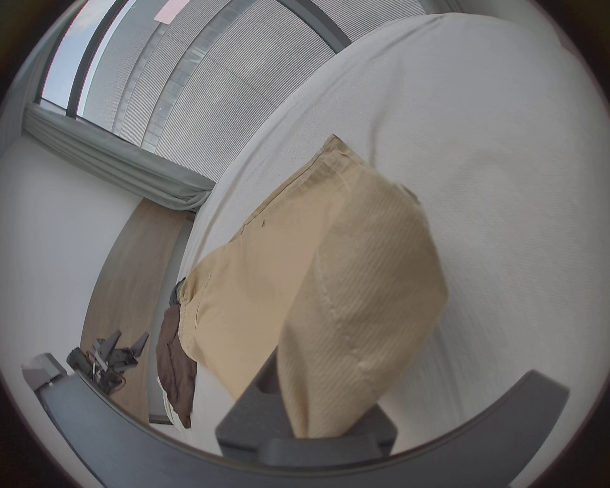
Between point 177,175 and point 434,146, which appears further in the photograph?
point 177,175

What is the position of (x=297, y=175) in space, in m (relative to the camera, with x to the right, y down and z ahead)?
(-0.008, -0.087, 0.198)

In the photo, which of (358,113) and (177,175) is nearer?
(358,113)

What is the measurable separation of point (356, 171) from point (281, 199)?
0.336 feet

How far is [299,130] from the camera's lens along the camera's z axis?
31.2 cm

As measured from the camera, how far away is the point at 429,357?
65mm

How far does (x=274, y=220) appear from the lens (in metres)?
0.20

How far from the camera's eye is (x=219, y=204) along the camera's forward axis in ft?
1.80

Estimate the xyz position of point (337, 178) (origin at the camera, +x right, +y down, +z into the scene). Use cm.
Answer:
(3.3, -6.6, 15.4)

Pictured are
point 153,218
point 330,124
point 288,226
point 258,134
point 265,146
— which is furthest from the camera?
point 153,218

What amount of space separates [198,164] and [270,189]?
116.4 cm

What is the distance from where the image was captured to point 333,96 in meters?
0.28

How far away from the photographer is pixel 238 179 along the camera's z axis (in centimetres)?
52.7

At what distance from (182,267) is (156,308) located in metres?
0.29

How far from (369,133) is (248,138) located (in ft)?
3.77

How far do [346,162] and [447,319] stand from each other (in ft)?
0.50

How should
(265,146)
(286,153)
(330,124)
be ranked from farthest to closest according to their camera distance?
(265,146) > (286,153) > (330,124)

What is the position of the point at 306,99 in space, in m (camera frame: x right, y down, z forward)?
(0.008, -0.452, 0.410)

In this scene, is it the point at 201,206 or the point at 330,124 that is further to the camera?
the point at 201,206

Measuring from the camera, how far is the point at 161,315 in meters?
0.70

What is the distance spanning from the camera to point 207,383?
223mm

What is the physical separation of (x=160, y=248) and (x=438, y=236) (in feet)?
4.31

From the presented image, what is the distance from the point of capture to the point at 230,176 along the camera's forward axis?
0.72 meters
